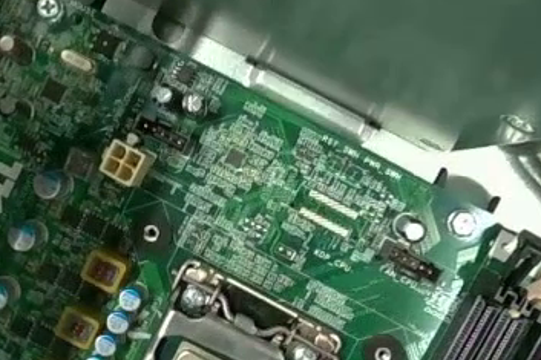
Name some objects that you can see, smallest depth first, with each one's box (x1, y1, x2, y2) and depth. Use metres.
1. black plastic part: [135, 116, 190, 152]; 0.169 m
2. black plastic part: [379, 239, 441, 282]; 0.171 m

